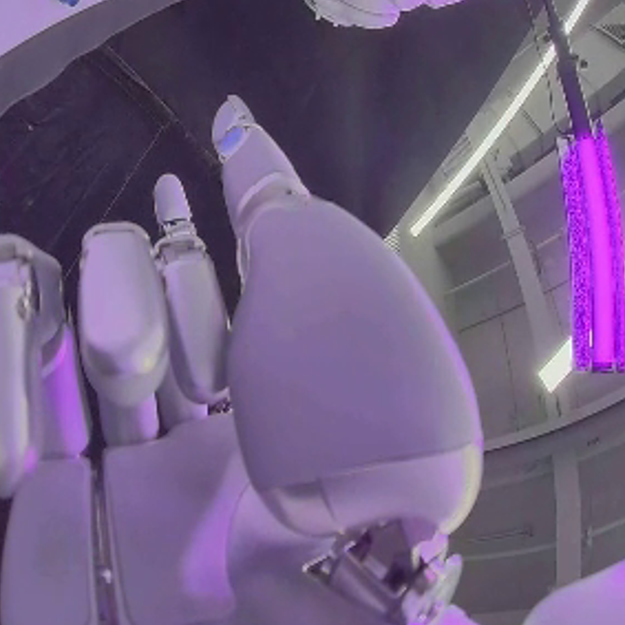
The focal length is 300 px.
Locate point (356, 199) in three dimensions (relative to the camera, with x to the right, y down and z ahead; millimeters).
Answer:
(207, -398, 1300)

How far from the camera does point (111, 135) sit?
613 millimetres

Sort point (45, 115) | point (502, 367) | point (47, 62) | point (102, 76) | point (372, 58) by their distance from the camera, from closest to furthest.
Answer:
1. point (47, 62)
2. point (45, 115)
3. point (102, 76)
4. point (372, 58)
5. point (502, 367)

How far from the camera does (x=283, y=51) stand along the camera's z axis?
2.785 feet

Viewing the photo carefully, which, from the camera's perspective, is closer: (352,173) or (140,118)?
(140,118)

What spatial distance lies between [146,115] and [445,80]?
1.151 meters

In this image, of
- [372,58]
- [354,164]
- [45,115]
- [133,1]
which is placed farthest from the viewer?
[354,164]

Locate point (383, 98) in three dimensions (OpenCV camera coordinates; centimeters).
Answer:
(30.2, -65.2, 103.0)

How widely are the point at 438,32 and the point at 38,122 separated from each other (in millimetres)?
1357

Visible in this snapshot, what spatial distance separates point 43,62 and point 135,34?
640 mm

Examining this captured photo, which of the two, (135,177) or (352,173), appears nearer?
(135,177)

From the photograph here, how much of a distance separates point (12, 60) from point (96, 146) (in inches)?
22.19

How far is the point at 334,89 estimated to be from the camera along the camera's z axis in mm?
971

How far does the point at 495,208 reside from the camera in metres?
2.434

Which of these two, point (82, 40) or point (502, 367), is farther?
point (502, 367)

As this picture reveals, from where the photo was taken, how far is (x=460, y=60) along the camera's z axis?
0.983 meters

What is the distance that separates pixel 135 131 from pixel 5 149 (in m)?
0.370

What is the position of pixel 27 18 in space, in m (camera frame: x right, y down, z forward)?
(-0.235, -0.188, 0.116)

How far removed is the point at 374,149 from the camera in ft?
3.811

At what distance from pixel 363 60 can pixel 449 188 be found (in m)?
1.704

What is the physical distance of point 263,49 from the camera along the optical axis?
0.827 m

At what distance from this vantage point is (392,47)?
91.0 centimetres

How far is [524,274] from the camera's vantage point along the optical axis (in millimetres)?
2068
